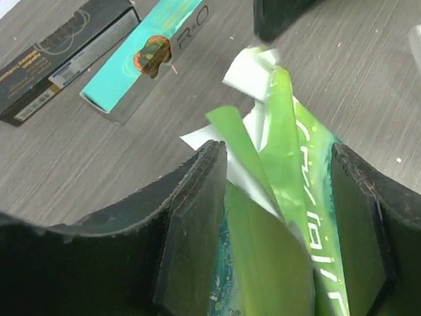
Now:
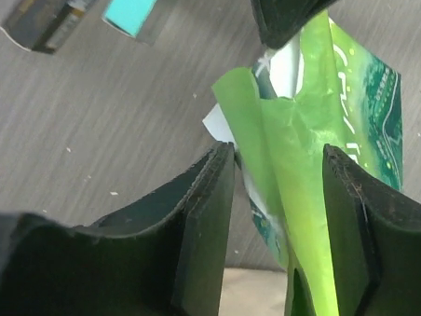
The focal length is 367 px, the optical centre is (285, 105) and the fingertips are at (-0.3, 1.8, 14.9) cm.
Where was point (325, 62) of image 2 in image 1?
[288, 127]
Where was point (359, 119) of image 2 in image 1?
[320, 193]
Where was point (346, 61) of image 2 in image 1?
[308, 136]
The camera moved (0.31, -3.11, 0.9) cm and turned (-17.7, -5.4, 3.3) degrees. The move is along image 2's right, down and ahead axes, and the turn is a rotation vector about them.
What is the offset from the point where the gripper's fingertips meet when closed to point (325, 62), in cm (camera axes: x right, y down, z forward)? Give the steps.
Same point in image 1: (288, 127)
Lens distortion: small
Corrected for the turn = (288, 127) rotated by (17.7, 5.4, -3.3) degrees = (322, 10)
Disparity in y = 10 - 62 = -52 px
Pixels from centre = 10 - 105 = -95 px
Depth = (focal length * move down - pixels from centre * move ahead) / disparity = (367 * (-3.11) - (-95) * 0.9) / (-52) = (-1141.37 - (-85.5)) / (-52) = -1055.87 / (-52) = 20.3 cm
Right of the camera = (x - centre x) * depth / focal length = (325 - 285) * 20.3 / 367 = 2.2 cm
Down from the camera = (y - centre y) * depth / focal length = (62 - 105) * 20.3 / 367 = -2.4 cm
Offset = (right, down, depth) - fingertips = (2.2, -2.4, 20.3) - (-0.3, 1.8, 14.9) = (2.5, -4.2, 5.4) cm
Between the fingers? no
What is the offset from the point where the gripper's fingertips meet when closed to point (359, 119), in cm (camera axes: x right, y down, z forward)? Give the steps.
Same point in image 1: (320, 193)
Lens distortion: small
Corrected for the turn = (320, 193) rotated by (17.7, 5.4, -3.3) degrees = (356, 75)
Disparity in y = 75 - 119 = -44 px
Pixels from centre = 75 - 105 = -30 px
Depth = (focal length * move down - pixels from centre * move ahead) / disparity = (367 * (-3.11) - (-30) * 0.9) / (-44) = (-1141.37 - (-27)) / (-44) = -1114.37 / (-44) = 25.3 cm
Right of the camera = (x - centre x) * depth / focal length = (359 - 285) * 25.3 / 367 = 5.1 cm
Down from the camera = (y - centre y) * depth / focal length = (119 - 105) * 25.3 / 367 = 1.0 cm
Offset = (right, down, depth) - fingertips = (5.1, 1.0, 25.3) - (-0.3, 1.8, 14.9) = (5.4, -0.8, 10.4) cm
Between the fingers? no
